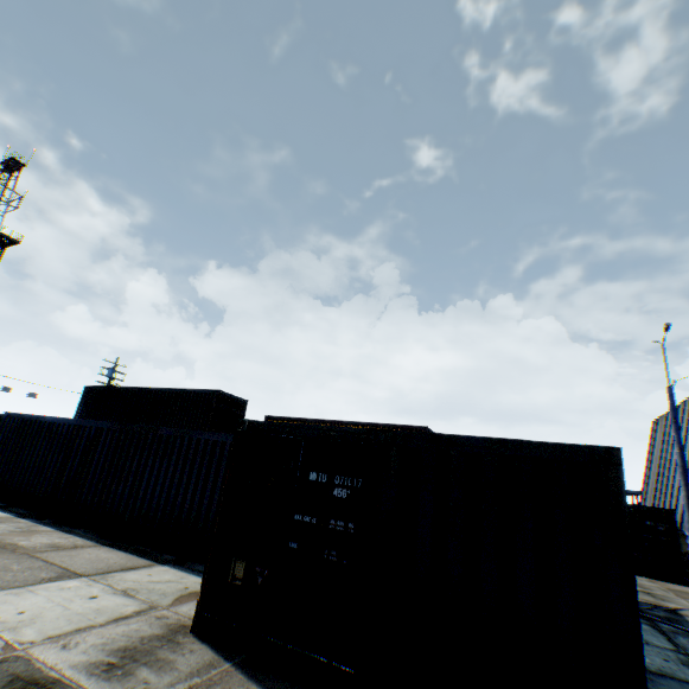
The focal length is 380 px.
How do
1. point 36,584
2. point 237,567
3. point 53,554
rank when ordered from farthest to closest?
point 53,554 → point 36,584 → point 237,567

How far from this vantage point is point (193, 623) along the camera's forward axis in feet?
17.4

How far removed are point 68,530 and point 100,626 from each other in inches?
263

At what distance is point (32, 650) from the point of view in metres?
4.24

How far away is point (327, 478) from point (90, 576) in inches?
207

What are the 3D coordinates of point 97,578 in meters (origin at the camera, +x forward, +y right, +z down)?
(6.84, -4.55, 4.30)

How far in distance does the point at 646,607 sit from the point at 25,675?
14.6 meters

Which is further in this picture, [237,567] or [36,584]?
[36,584]

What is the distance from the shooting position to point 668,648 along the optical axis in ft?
25.4

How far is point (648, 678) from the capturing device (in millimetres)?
6065

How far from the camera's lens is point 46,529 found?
32.4 feet

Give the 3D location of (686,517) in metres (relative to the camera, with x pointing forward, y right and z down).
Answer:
(14.70, 12.92, 6.60)

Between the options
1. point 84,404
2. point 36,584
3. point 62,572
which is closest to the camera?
point 36,584

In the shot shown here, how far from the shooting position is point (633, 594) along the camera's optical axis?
12.0 feet

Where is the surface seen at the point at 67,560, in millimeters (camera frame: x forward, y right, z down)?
(7591, -5683, 4415)

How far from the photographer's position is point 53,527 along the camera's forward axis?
10241 millimetres

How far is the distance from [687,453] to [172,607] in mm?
33456

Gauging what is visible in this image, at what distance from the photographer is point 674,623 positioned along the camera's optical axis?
32.1 ft

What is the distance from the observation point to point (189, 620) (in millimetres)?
5635

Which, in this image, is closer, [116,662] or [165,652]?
[116,662]

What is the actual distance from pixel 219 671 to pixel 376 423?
20701 mm

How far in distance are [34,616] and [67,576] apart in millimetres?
1862
